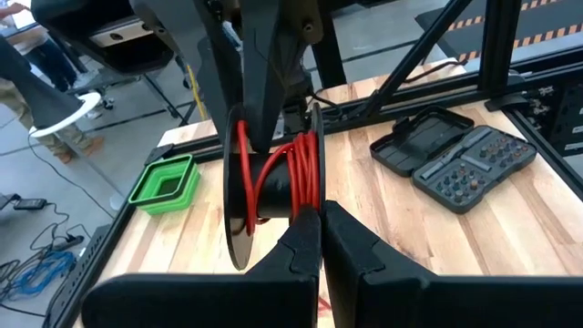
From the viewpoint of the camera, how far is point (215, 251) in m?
0.475

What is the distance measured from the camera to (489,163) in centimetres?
41.8

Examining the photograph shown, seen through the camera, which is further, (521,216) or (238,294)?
(521,216)

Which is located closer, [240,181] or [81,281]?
[240,181]

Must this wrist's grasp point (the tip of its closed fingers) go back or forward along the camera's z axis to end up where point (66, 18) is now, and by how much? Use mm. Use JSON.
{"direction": "forward", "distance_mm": 32}

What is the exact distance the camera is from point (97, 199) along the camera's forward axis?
2.040 metres

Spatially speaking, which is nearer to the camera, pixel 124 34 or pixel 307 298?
pixel 307 298

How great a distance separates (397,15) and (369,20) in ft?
0.893

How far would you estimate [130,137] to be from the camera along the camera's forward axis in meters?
2.628

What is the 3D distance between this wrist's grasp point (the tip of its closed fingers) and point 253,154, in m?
0.037

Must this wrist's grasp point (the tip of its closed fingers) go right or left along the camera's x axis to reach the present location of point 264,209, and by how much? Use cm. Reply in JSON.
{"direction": "left", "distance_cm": 2.2}

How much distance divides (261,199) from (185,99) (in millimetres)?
2875

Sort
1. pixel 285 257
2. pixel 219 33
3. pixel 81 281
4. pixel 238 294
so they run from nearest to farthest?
1. pixel 238 294
2. pixel 285 257
3. pixel 219 33
4. pixel 81 281

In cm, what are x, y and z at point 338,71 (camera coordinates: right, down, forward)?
(14.8, -31.7, 98.1)

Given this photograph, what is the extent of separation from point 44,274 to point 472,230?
215.3 cm

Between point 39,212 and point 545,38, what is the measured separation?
11.923 feet

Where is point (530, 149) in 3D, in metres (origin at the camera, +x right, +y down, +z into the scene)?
(0.337, -0.024, 0.416)

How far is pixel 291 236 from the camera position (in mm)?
77

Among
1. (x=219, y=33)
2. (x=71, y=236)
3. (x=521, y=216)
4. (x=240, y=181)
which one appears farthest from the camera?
(x=71, y=236)

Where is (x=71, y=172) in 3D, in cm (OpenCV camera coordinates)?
(-187.1, 4.9, 245.7)

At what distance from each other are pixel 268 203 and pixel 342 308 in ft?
0.163

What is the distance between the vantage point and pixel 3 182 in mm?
2694

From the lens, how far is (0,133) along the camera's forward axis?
139.39 inches

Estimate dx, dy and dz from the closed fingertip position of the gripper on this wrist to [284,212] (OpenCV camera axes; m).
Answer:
(-0.014, -0.001, 0.006)

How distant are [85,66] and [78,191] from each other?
164.7cm

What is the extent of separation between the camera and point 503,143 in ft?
1.427

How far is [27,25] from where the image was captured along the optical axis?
2350mm
